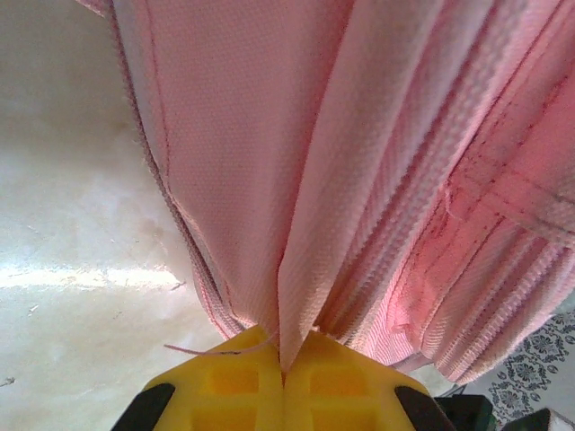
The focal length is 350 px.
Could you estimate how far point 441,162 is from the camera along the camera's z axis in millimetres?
66

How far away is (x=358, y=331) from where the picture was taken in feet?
0.29

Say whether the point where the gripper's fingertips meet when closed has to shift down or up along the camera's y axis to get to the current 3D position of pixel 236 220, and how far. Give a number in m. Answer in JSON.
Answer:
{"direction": "up", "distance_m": 0.034}

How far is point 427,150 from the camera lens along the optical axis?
2.58 inches

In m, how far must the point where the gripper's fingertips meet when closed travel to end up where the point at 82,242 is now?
0.08

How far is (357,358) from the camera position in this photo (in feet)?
0.24

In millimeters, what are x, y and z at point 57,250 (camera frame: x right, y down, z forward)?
(-76, 11, 119)

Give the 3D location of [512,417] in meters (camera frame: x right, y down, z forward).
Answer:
(0.417, 0.359, 0.631)

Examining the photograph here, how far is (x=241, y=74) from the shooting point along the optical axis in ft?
0.28

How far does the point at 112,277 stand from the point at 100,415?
0.07 metres

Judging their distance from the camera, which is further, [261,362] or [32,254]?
[32,254]

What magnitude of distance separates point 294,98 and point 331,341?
55mm

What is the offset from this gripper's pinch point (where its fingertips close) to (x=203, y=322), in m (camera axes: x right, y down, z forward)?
(-0.040, 0.018, 0.083)

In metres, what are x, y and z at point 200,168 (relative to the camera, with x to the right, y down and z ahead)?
(-0.022, -0.014, 0.097)

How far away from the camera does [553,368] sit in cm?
59.9

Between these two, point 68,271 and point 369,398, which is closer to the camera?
point 369,398

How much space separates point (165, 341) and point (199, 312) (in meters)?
0.02

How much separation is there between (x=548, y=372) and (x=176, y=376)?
758mm

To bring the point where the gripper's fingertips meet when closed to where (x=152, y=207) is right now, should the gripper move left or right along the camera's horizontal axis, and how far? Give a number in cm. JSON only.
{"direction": "left", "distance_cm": 5.0}

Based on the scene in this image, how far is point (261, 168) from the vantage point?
0.09m

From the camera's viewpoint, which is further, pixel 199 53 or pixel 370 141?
pixel 199 53

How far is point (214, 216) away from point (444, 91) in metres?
0.06

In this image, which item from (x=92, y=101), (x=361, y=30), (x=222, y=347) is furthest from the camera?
(x=92, y=101)

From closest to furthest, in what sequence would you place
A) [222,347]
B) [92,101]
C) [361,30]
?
[361,30] → [222,347] → [92,101]

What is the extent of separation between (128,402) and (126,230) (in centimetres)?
9.1

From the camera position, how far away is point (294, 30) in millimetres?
72

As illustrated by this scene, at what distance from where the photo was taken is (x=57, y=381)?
0.14 metres
